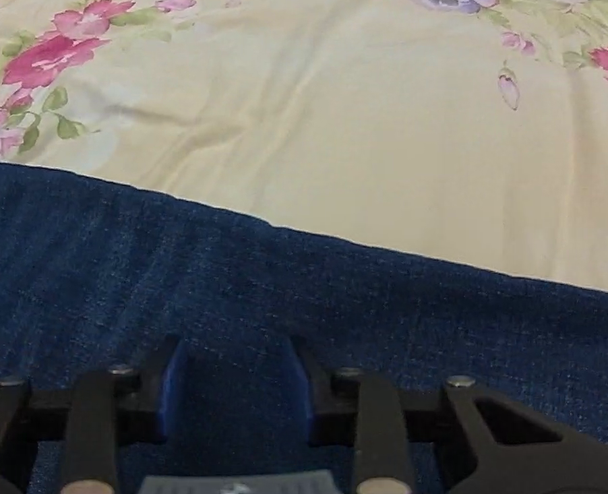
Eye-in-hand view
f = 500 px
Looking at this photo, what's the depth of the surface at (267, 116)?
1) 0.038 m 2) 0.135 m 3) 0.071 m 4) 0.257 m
4) 0.257 m
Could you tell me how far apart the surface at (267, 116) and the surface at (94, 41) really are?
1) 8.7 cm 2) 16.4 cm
2) 16.4 cm
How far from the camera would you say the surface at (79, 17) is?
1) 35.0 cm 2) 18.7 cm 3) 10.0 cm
1) 35.0 cm
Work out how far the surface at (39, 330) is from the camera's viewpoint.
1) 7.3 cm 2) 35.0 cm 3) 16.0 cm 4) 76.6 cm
3) 16.0 cm
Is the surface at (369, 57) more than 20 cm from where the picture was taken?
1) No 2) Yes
2) Yes
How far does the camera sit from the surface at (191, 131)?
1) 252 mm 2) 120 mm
1) 252 mm
